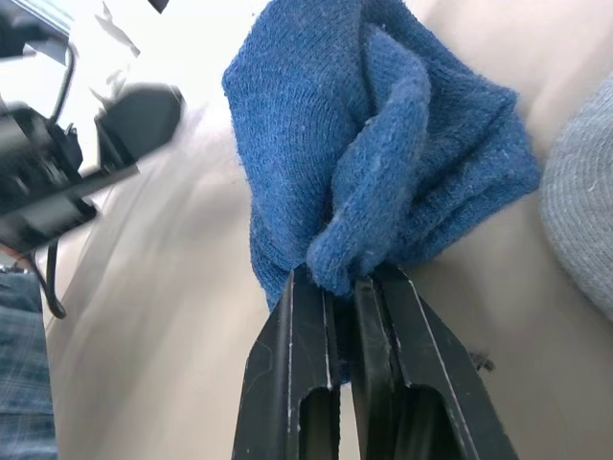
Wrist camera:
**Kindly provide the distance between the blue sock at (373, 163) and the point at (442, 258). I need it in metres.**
0.038

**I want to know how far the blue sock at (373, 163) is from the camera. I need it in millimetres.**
72

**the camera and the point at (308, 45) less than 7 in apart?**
Yes.

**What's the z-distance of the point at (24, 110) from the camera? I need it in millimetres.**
168

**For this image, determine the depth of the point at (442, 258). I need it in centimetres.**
9.6

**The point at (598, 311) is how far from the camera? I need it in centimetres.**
7.6

